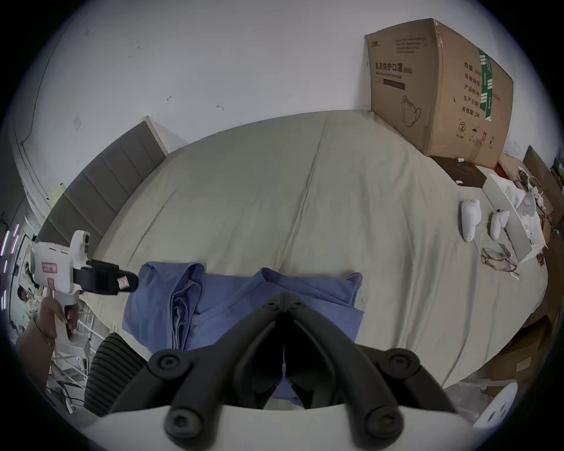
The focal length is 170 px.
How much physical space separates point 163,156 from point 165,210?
906mm

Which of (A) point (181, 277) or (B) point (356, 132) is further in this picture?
(B) point (356, 132)

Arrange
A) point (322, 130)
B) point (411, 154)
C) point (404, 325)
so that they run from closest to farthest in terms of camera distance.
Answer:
point (404, 325)
point (411, 154)
point (322, 130)

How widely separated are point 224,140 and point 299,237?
0.76m

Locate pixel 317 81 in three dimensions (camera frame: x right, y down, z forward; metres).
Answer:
(0.201, -0.812, 0.696)

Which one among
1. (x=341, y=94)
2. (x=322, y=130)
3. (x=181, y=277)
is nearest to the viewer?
(x=181, y=277)

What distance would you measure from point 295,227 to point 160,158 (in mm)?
1277

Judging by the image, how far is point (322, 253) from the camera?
0.881ft

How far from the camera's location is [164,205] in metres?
0.50

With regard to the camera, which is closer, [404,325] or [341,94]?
[404,325]

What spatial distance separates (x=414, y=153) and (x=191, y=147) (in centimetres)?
119.7

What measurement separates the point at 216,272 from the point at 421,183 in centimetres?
51.9

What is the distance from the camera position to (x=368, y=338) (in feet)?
0.57

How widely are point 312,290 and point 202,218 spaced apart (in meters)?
0.32

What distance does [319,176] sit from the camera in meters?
0.40

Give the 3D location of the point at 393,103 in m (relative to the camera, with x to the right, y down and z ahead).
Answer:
(0.502, -0.553, 0.505)

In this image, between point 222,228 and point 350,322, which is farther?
point 222,228

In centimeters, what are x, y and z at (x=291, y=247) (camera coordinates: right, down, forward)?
(1.7, 3.7, 28.9)

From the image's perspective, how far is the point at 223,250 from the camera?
1.040ft

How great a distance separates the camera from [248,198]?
1.313 feet

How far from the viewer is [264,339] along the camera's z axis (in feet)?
0.20

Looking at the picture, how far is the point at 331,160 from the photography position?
44.0 centimetres

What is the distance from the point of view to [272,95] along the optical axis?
0.79 metres
